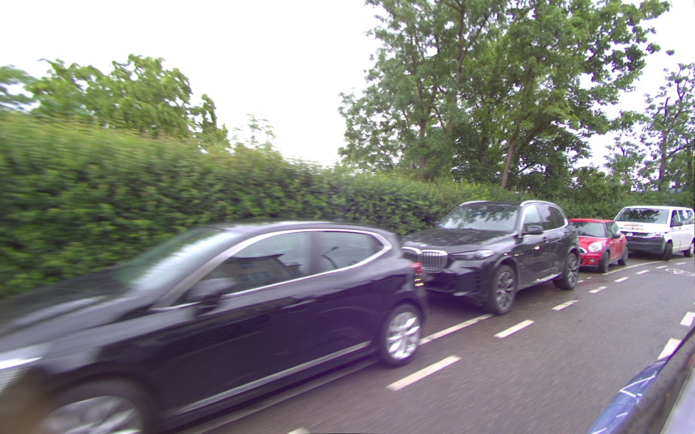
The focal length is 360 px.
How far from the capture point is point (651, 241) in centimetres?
1279

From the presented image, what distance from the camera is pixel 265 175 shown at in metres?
7.13

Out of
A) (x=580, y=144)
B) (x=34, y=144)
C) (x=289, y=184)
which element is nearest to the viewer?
(x=34, y=144)

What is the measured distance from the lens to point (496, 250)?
5277 mm

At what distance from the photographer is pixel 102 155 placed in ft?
17.6

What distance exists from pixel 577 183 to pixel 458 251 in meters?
19.1

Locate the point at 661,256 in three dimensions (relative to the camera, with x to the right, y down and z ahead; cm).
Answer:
(1212, 159, 1369)

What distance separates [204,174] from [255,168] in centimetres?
93

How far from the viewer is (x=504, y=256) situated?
5265 mm

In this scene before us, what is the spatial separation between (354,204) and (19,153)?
617cm

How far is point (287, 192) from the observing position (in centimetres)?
747

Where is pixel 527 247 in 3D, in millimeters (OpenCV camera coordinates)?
(3055, 561, 5949)

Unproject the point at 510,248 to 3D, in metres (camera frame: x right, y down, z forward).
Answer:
(2.54, 0.52, 5.46)

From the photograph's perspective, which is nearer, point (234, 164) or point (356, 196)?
point (234, 164)

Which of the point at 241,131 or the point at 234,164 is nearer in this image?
the point at 234,164

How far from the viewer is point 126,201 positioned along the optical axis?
220 inches

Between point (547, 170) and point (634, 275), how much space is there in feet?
31.4

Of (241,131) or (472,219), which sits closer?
(472,219)

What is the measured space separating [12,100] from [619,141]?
1321 inches

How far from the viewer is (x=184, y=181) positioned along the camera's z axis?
5.79 meters

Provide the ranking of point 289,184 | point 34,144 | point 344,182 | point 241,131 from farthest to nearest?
point 241,131 → point 344,182 → point 289,184 → point 34,144

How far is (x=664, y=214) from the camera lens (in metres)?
14.2

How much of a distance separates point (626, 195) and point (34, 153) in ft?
81.1
